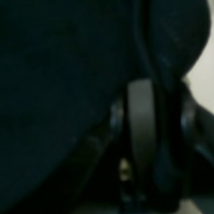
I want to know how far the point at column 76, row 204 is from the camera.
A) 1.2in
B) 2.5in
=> B) 2.5in
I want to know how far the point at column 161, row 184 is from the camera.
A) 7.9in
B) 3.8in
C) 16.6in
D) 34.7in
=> B) 3.8in
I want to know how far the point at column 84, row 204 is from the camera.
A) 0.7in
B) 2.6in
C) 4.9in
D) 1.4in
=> B) 2.6in
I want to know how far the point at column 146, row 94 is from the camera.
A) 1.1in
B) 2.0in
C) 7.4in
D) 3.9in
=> D) 3.9in
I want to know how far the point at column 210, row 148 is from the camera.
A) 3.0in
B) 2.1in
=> A) 3.0in
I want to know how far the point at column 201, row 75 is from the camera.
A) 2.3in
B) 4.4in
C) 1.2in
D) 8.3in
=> B) 4.4in
